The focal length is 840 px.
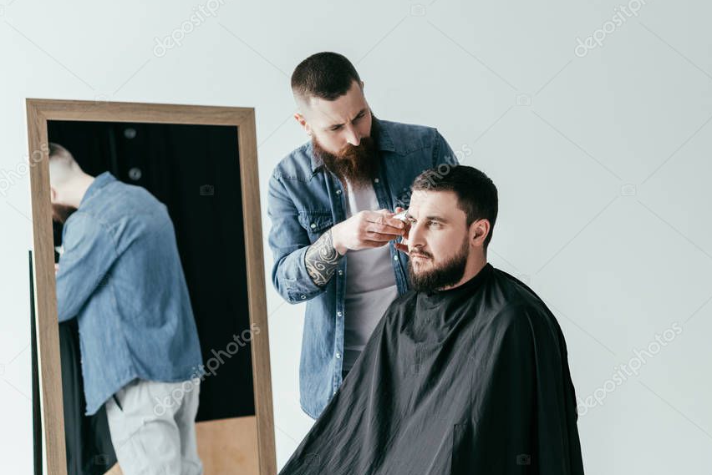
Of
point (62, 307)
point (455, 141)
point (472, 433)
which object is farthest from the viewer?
point (455, 141)

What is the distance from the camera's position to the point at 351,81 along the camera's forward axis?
8.50ft

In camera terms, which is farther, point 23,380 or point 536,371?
point 23,380

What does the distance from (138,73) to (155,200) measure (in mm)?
427

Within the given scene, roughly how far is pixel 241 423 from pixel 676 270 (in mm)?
1820

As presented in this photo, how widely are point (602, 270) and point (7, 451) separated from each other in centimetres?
220

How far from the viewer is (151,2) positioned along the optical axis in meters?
2.70

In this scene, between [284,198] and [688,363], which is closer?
[284,198]

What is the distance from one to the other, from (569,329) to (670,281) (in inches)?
18.8

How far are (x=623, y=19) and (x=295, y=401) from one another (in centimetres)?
192

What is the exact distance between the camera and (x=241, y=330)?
106 inches

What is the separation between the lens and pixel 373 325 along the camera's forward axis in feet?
8.81

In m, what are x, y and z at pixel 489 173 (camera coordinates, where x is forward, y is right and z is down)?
(3.12, 0.50, -0.24)

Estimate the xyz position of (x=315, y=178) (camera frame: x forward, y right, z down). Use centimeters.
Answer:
(270, -13, -19)

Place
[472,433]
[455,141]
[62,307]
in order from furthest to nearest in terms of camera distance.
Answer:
[455,141], [62,307], [472,433]

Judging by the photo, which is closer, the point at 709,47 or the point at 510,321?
the point at 510,321

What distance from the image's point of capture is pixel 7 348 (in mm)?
2578

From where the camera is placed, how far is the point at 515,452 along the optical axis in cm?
212

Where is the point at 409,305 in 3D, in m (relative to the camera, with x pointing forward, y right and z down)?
(2.54, 0.16, 0.21)

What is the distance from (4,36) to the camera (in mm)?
2556

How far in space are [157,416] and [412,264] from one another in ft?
3.00

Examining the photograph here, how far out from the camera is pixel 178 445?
2583 mm

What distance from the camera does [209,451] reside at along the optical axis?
2.63 meters
